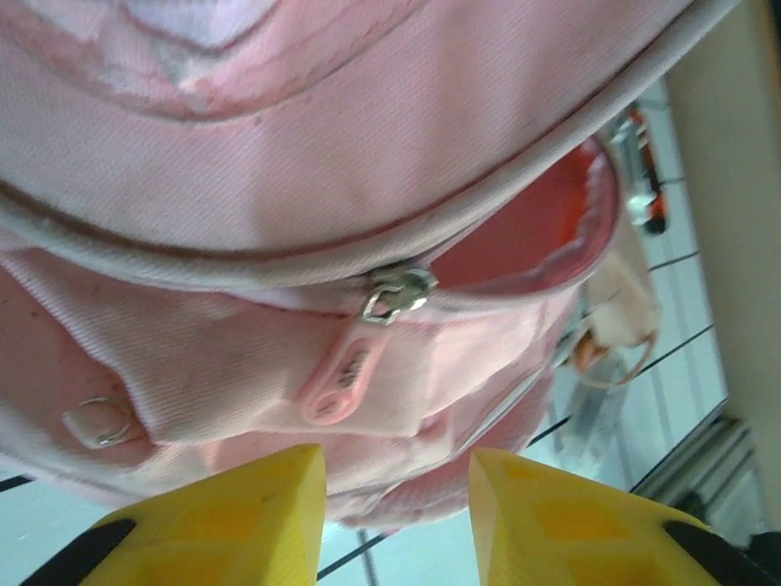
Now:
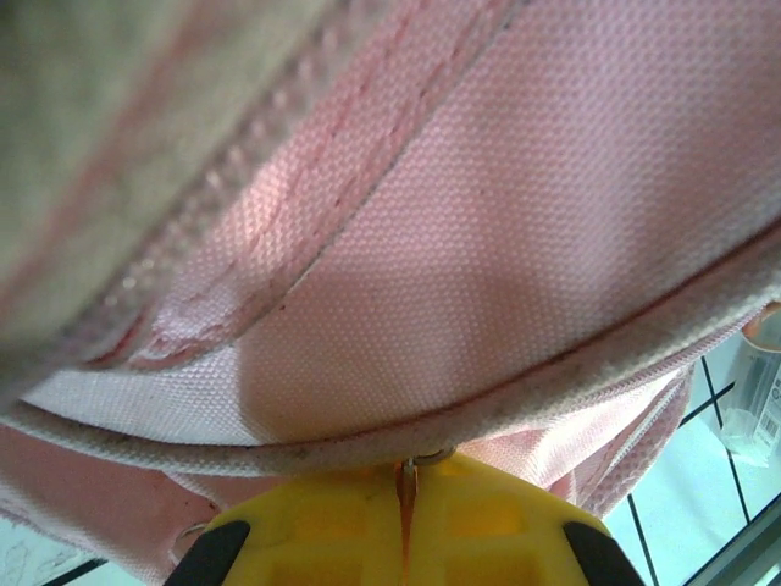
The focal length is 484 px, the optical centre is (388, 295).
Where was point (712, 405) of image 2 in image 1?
[551, 434]
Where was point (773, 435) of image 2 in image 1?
[598, 458]
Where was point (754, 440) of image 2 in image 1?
[582, 464]
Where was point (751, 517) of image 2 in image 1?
hidden
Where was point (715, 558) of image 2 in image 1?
hidden
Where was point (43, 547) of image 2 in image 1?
out of view
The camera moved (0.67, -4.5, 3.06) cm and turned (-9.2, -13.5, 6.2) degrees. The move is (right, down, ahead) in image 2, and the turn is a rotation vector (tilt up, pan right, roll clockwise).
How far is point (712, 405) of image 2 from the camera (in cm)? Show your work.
Same point in image 1: (551, 434)
Lens distortion: small
Without the rotation = (551, 434) rotated by (9.2, 13.5, -6.2) degrees = (696, 338)
Disparity in y = 338 - 405 = -67 px
Pixels from centre = 338 - 295 = 43 px
Depth = (focal length * move down - pixels from centre * move ahead) / disparity = (484 * (-4.5) - 43 * 3.06) / (-67) = (-2178 - 131.58) / (-67) = -2309.58 / (-67) = 34.5 cm
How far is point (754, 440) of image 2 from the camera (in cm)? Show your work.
Same point in image 1: (582, 464)
Lens distortion: small
Without the rotation = (582, 464) rotated by (9.2, 13.5, -6.2) degrees = (735, 367)
Disparity in y = 367 - 440 = -73 px
Pixels from centre = 367 - 295 = 72 px
Depth = (focal length * move down - pixels from centre * move ahead) / disparity = (484 * (-4.5) - 72 * 3.06) / (-73) = (-2178 - 220.32) / (-73) = -2398.32 / (-73) = 32.9 cm
